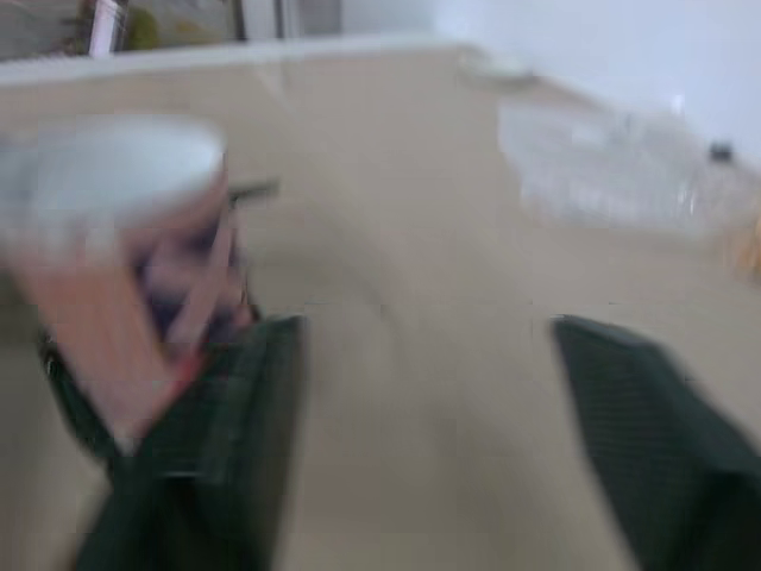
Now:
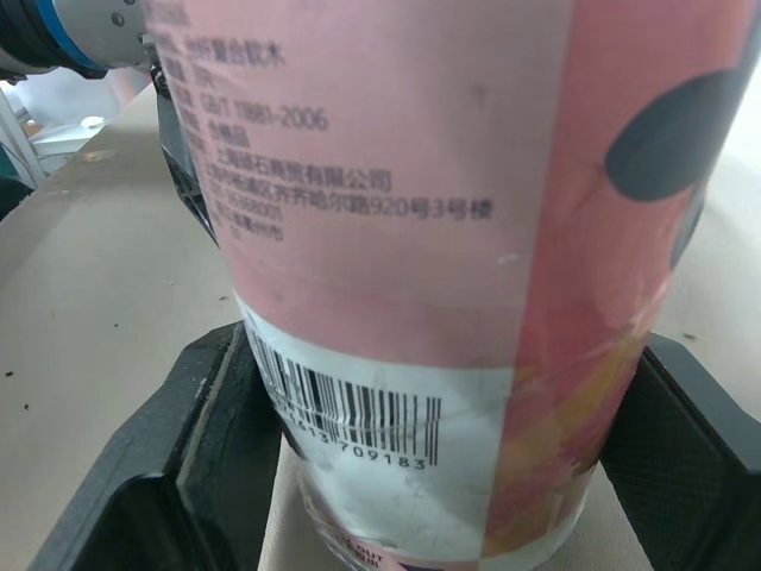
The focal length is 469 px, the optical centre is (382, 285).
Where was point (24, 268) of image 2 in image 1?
out of view
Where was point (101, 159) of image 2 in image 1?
out of view
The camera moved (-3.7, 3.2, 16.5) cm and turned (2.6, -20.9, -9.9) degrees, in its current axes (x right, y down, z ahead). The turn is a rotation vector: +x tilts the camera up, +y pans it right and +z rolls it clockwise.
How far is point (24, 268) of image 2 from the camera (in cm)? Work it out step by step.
In image 1: out of view, so can't triangulate
Estimated depth ≈ 16.5 cm
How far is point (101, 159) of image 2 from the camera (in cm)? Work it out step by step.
In image 1: out of view, so can't triangulate
Estimated depth ≈ 24.5 cm
